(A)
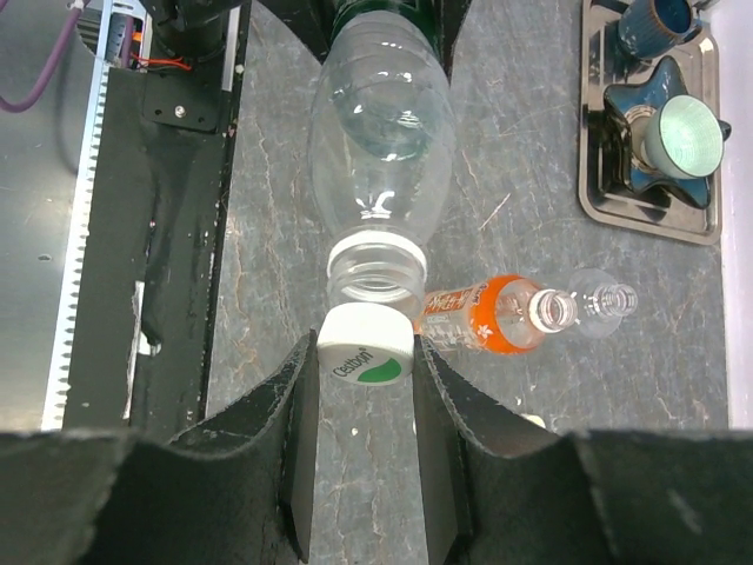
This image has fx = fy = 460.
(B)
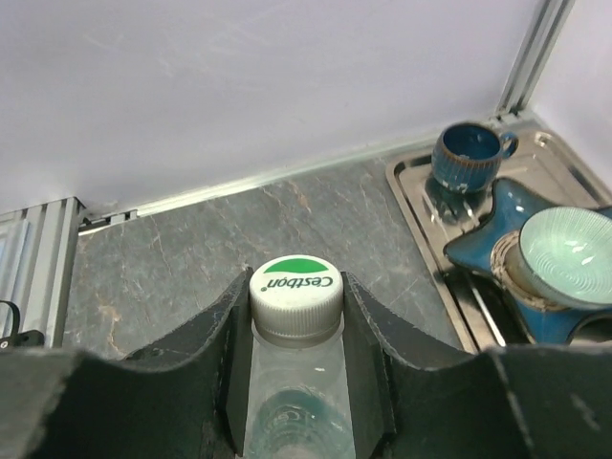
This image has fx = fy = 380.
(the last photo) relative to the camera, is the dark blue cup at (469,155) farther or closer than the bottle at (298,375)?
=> Farther.
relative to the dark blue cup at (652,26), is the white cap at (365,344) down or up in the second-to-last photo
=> Down.
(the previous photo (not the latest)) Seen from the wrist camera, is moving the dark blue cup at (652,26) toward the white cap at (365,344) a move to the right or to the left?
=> Left.
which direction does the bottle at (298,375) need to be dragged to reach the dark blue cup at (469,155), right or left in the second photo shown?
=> Right.
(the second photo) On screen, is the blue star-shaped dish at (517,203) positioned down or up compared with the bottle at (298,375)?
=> Up.
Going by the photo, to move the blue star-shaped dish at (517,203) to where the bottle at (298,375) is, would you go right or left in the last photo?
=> Left.
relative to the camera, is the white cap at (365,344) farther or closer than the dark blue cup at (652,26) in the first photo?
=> Closer.
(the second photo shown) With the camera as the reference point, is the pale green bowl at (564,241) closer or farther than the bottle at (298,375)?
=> Farther.
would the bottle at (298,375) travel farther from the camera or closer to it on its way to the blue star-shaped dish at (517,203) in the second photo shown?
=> Farther.
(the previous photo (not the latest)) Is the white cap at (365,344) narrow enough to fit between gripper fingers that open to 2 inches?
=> Yes.
